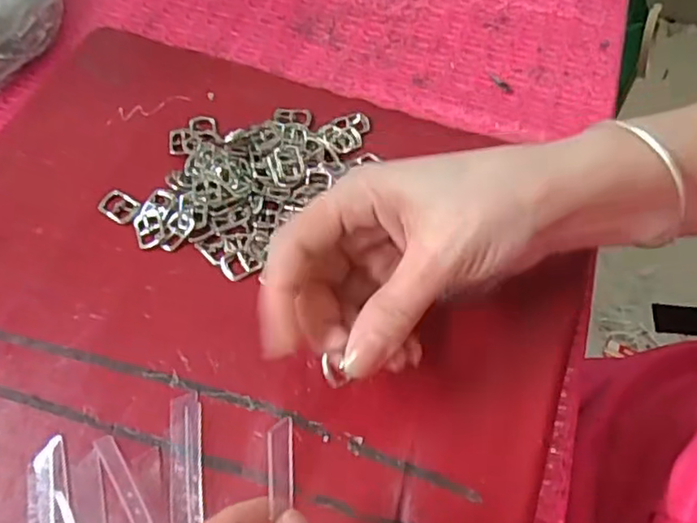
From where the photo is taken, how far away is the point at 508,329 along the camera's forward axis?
28.0 centimetres

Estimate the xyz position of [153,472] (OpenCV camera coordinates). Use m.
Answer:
(-0.076, 0.083, 0.251)

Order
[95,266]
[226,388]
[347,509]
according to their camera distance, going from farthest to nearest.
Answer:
1. [95,266]
2. [226,388]
3. [347,509]

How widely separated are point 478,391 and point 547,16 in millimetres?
279

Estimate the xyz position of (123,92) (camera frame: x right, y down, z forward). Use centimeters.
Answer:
(-12.6, -9.4, 35.9)

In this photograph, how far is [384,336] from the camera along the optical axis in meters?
0.22

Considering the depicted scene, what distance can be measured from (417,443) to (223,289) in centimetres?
11.1

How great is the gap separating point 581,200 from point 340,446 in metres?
0.13

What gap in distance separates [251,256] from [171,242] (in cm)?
4.0

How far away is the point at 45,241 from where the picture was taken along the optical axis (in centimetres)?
30.7

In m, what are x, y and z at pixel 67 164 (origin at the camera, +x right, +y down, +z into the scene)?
(-0.145, -0.050, 0.331)

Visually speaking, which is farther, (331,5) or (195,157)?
(331,5)

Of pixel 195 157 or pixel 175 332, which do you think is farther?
pixel 195 157

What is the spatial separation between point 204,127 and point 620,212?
0.696 feet

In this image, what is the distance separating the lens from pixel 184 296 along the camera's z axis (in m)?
0.29

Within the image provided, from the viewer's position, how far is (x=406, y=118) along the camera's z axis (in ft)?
1.19

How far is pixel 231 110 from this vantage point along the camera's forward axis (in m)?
0.35

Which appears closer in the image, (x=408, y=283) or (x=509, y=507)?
(x=408, y=283)

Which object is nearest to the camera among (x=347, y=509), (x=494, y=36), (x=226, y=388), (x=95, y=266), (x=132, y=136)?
(x=347, y=509)

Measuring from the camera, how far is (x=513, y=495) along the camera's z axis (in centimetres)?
25.0

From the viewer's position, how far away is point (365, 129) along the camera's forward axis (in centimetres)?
34.6

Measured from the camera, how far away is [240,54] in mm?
403

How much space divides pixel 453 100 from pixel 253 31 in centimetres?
14.1
